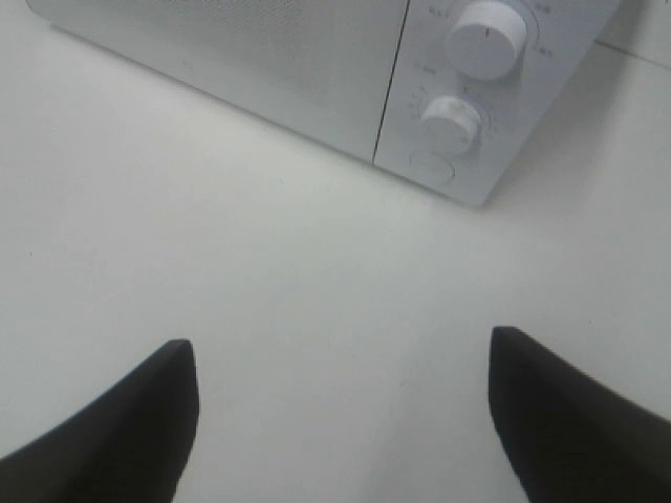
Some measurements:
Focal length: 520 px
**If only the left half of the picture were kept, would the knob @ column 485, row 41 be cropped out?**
Yes

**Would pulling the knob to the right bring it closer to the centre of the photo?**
No

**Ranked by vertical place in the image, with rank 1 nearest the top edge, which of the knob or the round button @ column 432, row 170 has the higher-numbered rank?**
The round button

